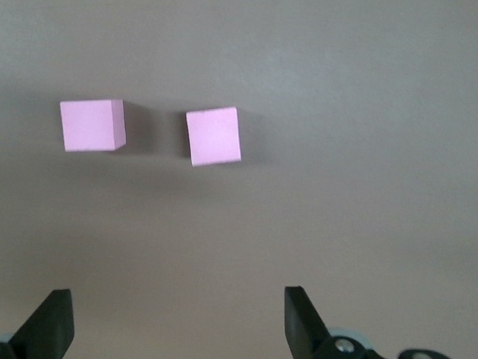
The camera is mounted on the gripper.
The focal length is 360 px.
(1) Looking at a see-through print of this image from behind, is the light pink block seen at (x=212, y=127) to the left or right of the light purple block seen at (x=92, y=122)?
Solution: Left
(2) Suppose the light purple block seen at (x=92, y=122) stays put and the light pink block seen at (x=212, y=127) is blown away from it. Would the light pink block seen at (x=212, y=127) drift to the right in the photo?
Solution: Yes
